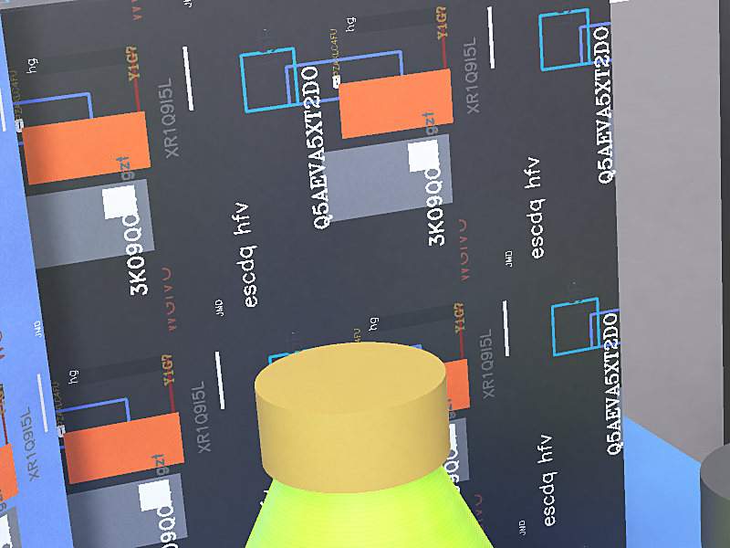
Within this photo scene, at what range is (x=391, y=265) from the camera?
0.472m

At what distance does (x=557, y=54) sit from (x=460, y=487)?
12.2 cm

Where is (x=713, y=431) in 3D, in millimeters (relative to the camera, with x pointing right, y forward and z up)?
(458, 2359, -207)

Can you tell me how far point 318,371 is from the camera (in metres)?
0.283

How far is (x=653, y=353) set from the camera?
8.655ft

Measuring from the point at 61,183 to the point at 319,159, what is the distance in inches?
2.59

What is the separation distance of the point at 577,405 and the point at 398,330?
0.195 feet

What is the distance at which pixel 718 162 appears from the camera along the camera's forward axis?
11.847ft

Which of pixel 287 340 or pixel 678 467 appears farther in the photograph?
pixel 678 467

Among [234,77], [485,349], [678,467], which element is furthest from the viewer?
[678,467]

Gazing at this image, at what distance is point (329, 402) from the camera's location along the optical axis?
0.270 meters

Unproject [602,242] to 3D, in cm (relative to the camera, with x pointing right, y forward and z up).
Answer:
(6.5, 48.9, 0.9)

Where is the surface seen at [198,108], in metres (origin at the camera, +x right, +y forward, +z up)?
(-0.041, 0.444, 0.041)

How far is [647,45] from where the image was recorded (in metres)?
4.761

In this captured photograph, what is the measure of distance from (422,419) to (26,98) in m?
0.194

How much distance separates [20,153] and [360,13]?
0.300ft

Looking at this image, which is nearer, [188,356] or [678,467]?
[188,356]

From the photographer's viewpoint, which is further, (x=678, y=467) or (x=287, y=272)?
(x=678, y=467)

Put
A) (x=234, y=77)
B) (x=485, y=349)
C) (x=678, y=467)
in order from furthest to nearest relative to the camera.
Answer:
(x=678, y=467), (x=485, y=349), (x=234, y=77)

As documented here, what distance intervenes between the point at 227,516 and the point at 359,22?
13.5 cm

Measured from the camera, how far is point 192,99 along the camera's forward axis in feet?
1.453

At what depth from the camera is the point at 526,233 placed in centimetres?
48.1

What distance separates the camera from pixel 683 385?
2.514m
